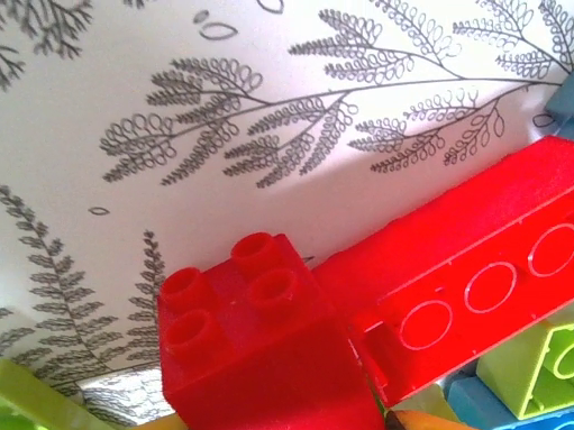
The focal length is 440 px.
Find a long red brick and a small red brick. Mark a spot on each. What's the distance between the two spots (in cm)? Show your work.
Long red brick: pixel (488, 281), depth ≈ 9.4 cm
Small red brick: pixel (263, 382), depth ≈ 7.7 cm
Offset across the image ≈ 5.1 cm
Depth offset = 9.4 - 7.7 = 1.7 cm
Straight-line distance = √(offset across the image² + depth offset²) = √(5.1² + 1.7²) = 5.4 cm
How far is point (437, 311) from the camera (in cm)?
9.5
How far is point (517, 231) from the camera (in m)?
0.09
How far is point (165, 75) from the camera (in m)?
0.08
